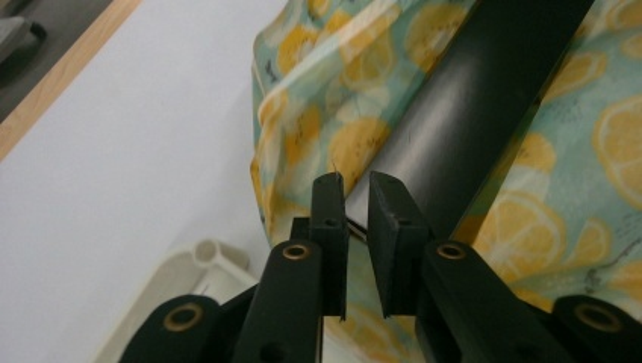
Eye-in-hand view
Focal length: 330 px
**So how far away from us is the surface at [239, 47] in this picture in mm?**
278 millimetres from the camera.

**Is the surface at [592, 21] further away from the camera than the surface at [185, 44]?**
Nope

**Depth estimate for the surface at [38, 76], please. (Unit: mm)**
It's 1305 millimetres away.

**If you stretched a string from the surface at [94, 121] straight to the surface at [38, 76], how long would it be in mm?**
About 1424 millimetres apart.

**I need to know if the surface at [168, 76] is closer than 570 millimetres to the camera.**
Yep

**dist the surface at [214, 138] to the surface at [592, 21] in mm?**
~246 millimetres

**Straight-line distance, the surface at [239, 47] to the surface at [185, 44] in mm?**
Roughly 58 millimetres in a straight line.

